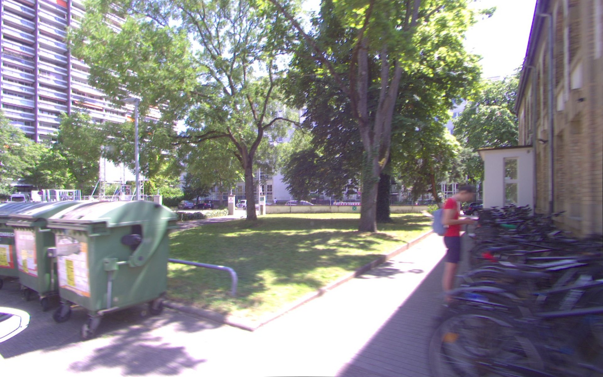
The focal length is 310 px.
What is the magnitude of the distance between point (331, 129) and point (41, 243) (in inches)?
613

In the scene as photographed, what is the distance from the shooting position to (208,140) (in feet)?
59.1

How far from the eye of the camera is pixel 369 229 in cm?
1106

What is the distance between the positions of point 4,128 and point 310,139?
3962cm

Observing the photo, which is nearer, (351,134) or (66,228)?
(66,228)

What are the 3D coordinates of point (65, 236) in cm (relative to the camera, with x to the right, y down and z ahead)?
(-283, 48, 369)

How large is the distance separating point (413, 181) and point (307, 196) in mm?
8715

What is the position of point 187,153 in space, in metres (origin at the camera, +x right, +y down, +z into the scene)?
(-6.65, -2.27, 17.92)

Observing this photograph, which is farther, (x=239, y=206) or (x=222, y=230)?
(x=239, y=206)

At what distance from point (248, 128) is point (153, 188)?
166ft

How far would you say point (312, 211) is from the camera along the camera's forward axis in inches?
1162

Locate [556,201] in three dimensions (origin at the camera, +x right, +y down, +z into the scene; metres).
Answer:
(7.92, 0.23, 9.59)

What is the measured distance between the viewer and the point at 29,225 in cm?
406

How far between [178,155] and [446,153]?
57.8ft

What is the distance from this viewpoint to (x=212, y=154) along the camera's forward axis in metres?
18.6

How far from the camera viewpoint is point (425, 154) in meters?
20.0

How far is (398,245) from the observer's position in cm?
911

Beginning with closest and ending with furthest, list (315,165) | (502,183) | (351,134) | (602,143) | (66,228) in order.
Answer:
1. (66,228)
2. (602,143)
3. (502,183)
4. (351,134)
5. (315,165)

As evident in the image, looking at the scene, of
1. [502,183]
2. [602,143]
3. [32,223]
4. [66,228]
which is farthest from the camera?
[502,183]

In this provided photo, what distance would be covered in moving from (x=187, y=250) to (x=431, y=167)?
64.2 feet

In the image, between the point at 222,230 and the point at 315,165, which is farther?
the point at 315,165

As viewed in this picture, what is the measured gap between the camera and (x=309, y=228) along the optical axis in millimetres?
14077

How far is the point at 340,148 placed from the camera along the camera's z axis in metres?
22.1
